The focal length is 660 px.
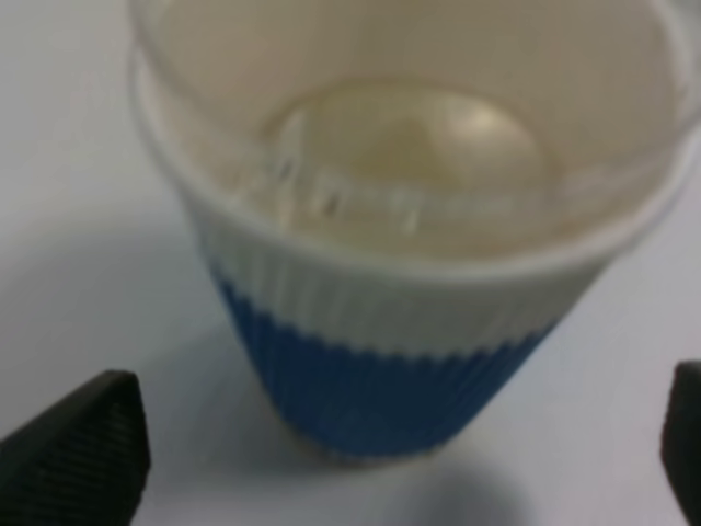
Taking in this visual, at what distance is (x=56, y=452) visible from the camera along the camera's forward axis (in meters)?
0.098

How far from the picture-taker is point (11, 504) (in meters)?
0.087

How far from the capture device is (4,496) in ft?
0.279

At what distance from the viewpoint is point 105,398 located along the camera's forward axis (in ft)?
0.370

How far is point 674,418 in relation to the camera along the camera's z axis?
0.118m

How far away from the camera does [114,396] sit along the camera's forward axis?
4.56 inches

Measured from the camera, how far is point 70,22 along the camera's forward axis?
0.848 feet

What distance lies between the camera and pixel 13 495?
0.087m

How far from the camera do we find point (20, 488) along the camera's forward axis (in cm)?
8.9
